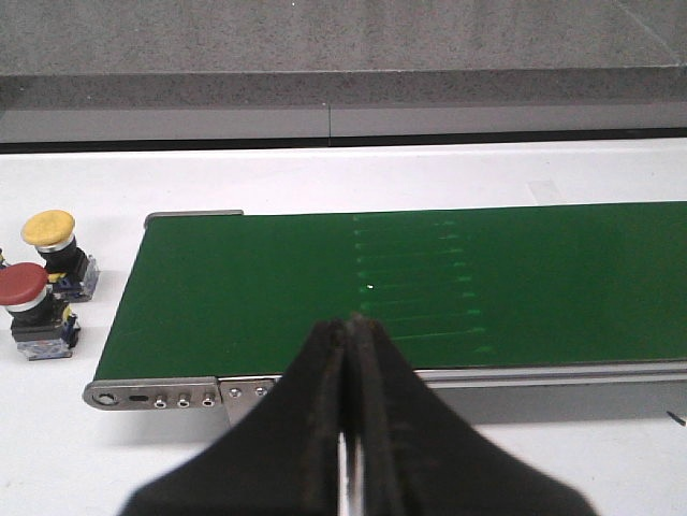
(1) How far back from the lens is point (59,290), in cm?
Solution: Estimated at 44.1 cm.
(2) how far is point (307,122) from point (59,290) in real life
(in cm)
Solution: Close to 30.8 cm.
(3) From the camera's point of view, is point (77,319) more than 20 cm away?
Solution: yes
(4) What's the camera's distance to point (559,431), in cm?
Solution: I'd estimate 36.8 cm.
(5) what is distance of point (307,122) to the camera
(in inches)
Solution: It's about 23.8 in away.
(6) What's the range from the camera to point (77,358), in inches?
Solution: Estimated at 16.2 in.
